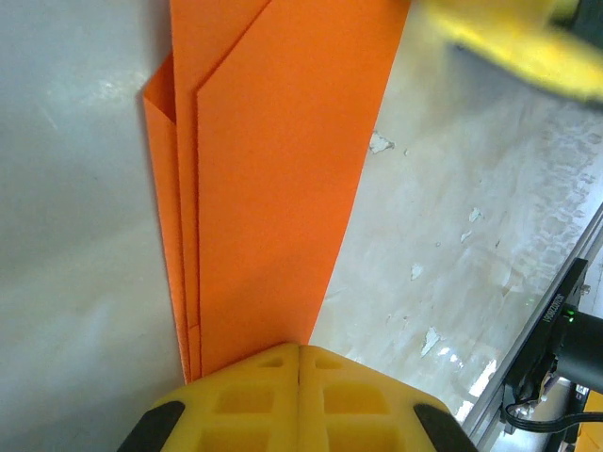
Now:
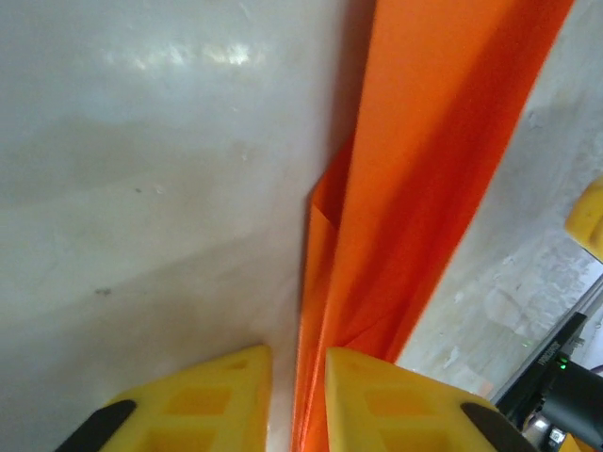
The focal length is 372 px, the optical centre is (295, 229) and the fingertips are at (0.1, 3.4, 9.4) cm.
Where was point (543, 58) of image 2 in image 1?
out of view
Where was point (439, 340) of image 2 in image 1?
[405, 325]
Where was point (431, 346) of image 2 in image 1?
[395, 334]
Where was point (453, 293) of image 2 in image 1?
[407, 268]
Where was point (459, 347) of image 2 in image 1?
[436, 328]
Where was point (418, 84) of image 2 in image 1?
out of view
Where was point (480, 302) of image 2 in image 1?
[450, 271]
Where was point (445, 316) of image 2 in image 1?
[402, 298]
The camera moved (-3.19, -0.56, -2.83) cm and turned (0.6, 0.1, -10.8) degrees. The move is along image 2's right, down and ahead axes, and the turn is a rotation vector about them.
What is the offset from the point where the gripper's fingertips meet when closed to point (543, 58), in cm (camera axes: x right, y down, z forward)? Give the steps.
Match in image 1: out of view, so can't triangulate
Depth by eye ≈ 11.4 cm
Right of the camera = (x − centre x) × depth / focal length = (543 − 295) × 11.4 / 372 = 7.6 cm
Down from the camera = (y − centre y) × depth / focal length = (58 − 229) × 11.4 / 372 = -5.2 cm
Offset = (right, down, depth) − fingertips = (7.6, -5.2, 11.4) − (0.1, 3.4, 9.4) = (7.5, -8.6, 2.0) cm
Between the fingers? no
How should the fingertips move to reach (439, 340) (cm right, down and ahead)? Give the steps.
Match in image 1: (405, 325)
Lens distortion: small
With the camera's turn undone = (405, 325) rotated by (-0.6, -0.1, 10.8) degrees = (384, 348)
Shift in x = 384 − 439 = -55 px
Pixels from centre = 384 − 295 = 89 px
Depth = (focal length × move right − pixels from centre × move ahead) / shift = (372 × (-3.19) − 89 × (-2.83)) / (-55) = (-1186.68 − (-251.87)) / (-55) = -934.81 / (-55) = 17.0 cm
Right of the camera = (x − centre x) × depth / focal length = (439 − 295) × 17.0 / 372 = 6.6 cm
Down from the camera = (y − centre y) × depth / focal length = (340 − 229) × 17.0 / 372 = 5.1 cm
Offset = (right, down, depth) − fingertips = (6.6, 5.1, 17.0) − (0.1, 3.4, 9.4) = (6.5, 1.7, 7.6) cm
Between the fingers? no
